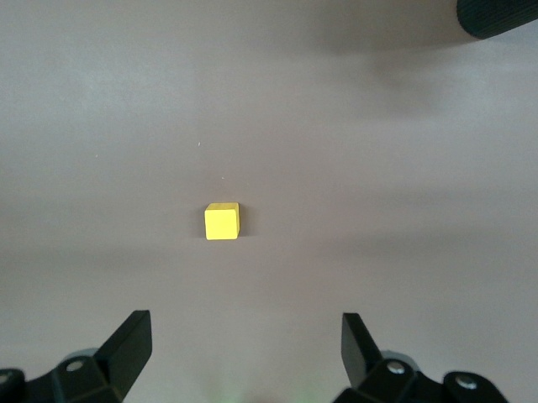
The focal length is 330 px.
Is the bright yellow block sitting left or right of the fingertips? left
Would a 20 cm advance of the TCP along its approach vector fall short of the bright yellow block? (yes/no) yes
